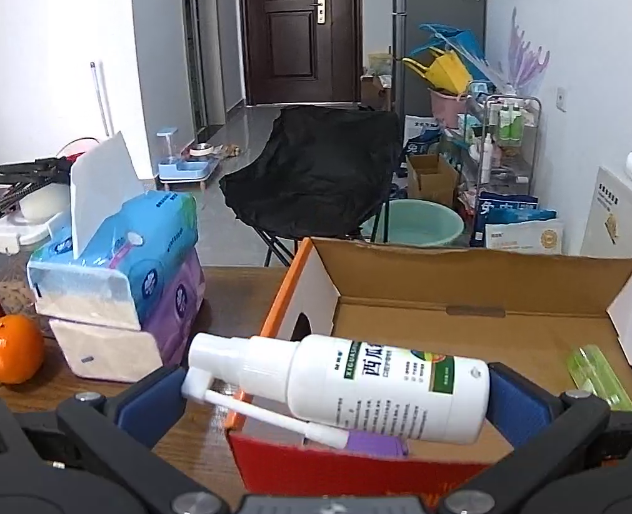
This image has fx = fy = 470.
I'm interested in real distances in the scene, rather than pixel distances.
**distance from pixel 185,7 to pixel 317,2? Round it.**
approx. 1.5 m

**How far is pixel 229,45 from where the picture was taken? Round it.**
approx. 3.9 m

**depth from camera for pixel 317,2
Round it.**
approx. 3.9 m

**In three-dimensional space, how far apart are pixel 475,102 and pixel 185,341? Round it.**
approx. 1.8 m

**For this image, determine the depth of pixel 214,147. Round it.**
approx. 3.0 m

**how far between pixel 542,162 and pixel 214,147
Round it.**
approx. 2.1 m

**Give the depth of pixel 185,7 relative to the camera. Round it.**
approx. 3.0 m

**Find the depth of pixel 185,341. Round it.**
approx. 0.4 m

